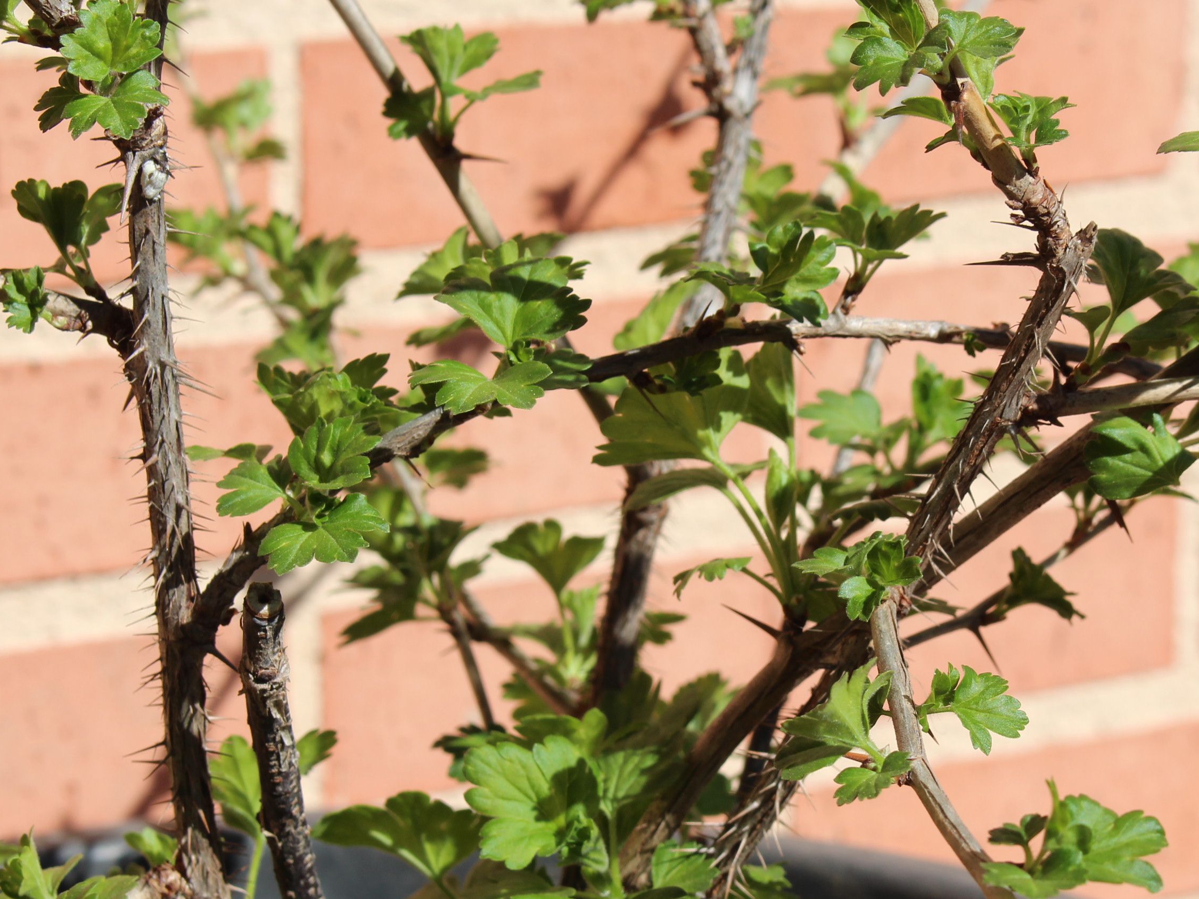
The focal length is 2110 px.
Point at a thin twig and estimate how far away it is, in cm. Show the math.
Position in the image: (236, 207)
Edges: (183, 58), (282, 329)
Size in the image = sqrt((282 - 183)^2 + (329 - 58)^2) = 289 px
Actual size: about 8.4 cm
Depth = focal length * actual size / size in the image = 2110 * 8.4 / 289 = 61.3 cm
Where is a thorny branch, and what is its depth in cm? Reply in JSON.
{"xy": [301, 855], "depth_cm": 44.0}
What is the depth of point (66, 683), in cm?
64.8
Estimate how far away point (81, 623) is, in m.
0.65
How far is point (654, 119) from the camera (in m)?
0.67
